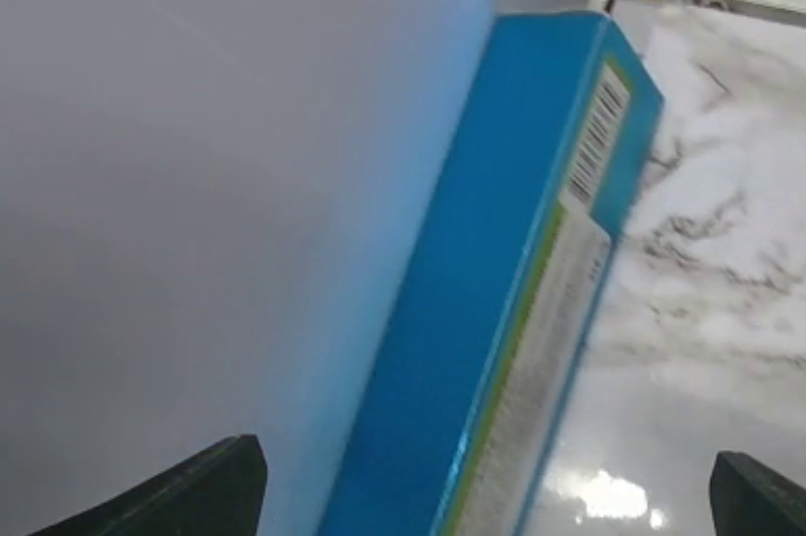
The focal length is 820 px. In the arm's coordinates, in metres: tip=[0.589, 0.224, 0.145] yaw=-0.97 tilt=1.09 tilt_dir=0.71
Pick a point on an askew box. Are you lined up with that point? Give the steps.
Askew box: pixel (539, 180)
Where the gripper would land if lowered vertically: (566, 498)
Gap right in the picture ≈ 0.001 m
Gap up in the picture ≈ 0.085 m
Picture right, in the arm's axes = (cos(yaw), sin(yaw)) = (cos(-0.97), sin(-0.97)) = (0.565, -0.825)
Picture up, in the arm's axes = (-sin(yaw), cos(yaw)) = (0.825, 0.565)
Move = gap right · picture right + gap up · picture up = 0.001 · (0.565, -0.825) + 0.085 · (0.825, 0.565) = (0.071, 0.047) m
Target = tip + move = (0.589, 0.224) + (0.071, 0.047) = (0.660, 0.271) m
Distance to move = √(0.071² + 0.047²) = 0.085 m
Lined up (within 0.02 m)? 0.085 ≥ 0.02, so no
